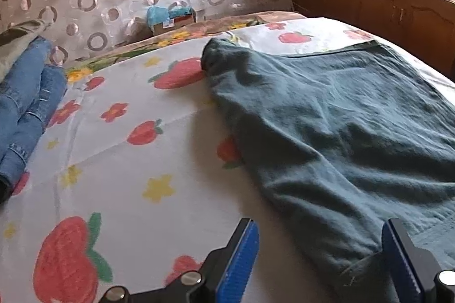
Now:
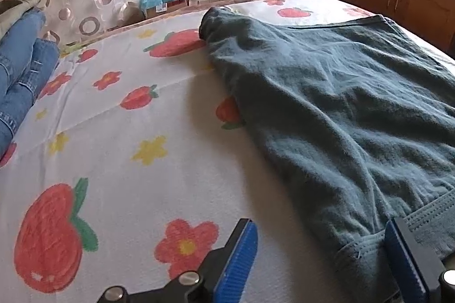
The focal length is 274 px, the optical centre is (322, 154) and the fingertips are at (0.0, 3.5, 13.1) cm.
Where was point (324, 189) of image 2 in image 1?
[320, 222]
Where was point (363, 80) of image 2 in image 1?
[358, 115]
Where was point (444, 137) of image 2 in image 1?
[436, 170]
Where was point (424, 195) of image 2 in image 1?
[419, 225]
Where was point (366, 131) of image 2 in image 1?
[359, 169]
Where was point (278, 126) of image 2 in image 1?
[275, 167]
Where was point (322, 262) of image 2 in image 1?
[319, 292]
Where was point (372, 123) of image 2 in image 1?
[366, 159]
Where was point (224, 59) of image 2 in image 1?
[224, 97]
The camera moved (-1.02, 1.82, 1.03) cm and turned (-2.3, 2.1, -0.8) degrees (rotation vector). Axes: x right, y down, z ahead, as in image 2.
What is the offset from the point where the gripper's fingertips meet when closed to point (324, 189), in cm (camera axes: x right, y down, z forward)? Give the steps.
In image 1: (320, 222)
Lens distortion: too large to triangulate
Estimated depth ≈ 13.0 cm
Right of the camera = (x − centre x) × depth / focal length = (324 − 322) × 13.0 / 274 = 0.1 cm
Down from the camera = (y − centre y) × depth / focal length = (189 − 154) × 13.0 / 274 = 1.7 cm
From the fingertips = (right, down, depth) − fingertips = (0.1, 1.7, 13.0) − (0.0, 3.5, 13.1) = (0.1, -1.8, -0.1) cm
If I closed now, would that point be between the fingertips? maybe
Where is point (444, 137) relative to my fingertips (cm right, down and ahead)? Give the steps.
In image 1: (436, 170)
Lens distortion: too large to triangulate
Estimated depth ≈ 17.8 cm
Right of the camera ≈ 8.6 cm
Down from the camera ≈ -1.2 cm
From the fingertips = (right, down, depth) − fingertips = (8.6, -1.2, 17.8) − (0.0, 3.5, 13.1) = (8.6, -4.7, 4.7) cm
If I closed now, would that point be between the fingertips? no
